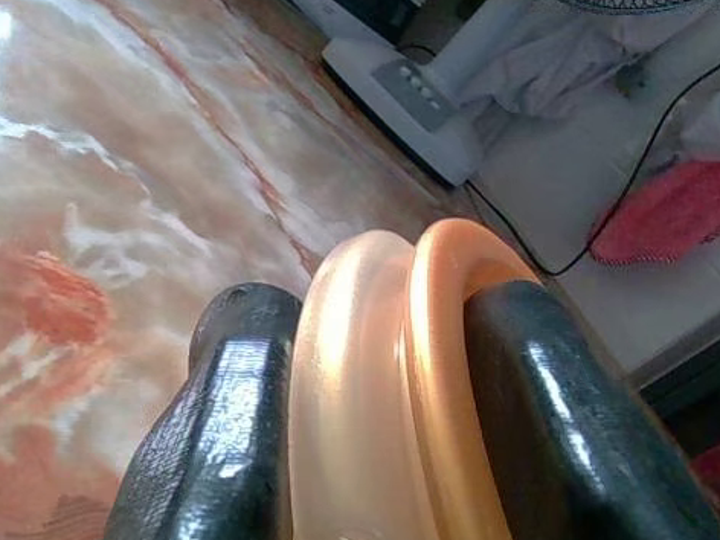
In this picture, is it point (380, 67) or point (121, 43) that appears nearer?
point (121, 43)

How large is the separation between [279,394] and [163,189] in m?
0.26

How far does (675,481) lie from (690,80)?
0.86 m

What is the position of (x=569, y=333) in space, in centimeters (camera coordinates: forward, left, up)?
(7.8, -2.6, -0.8)

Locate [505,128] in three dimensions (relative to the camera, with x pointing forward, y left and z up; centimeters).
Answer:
(97.1, -22.5, 21.8)

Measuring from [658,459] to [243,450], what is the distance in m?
0.04

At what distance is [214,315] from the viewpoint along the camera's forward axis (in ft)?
0.30

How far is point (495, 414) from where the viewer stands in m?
0.08

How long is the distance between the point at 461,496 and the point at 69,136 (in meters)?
0.27

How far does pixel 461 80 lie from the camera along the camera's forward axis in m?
0.76

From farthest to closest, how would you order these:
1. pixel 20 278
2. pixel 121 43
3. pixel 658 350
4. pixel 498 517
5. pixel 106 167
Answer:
pixel 658 350
pixel 121 43
pixel 106 167
pixel 20 278
pixel 498 517

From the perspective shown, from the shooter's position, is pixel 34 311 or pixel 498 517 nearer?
pixel 498 517

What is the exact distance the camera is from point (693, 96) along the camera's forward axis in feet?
2.57

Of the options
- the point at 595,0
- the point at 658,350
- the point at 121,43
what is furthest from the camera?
the point at 658,350

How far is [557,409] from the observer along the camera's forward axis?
2.62 inches

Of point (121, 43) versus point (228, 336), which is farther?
point (121, 43)

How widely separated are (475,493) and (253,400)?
2.6 cm

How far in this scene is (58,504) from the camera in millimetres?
167

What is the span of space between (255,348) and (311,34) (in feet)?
2.39

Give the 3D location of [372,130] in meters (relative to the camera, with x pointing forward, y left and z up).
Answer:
(0.657, -0.013, 0.147)

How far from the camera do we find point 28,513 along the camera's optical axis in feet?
0.52

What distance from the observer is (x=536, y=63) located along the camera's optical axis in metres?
0.87

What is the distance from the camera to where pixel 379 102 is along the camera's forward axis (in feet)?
2.16
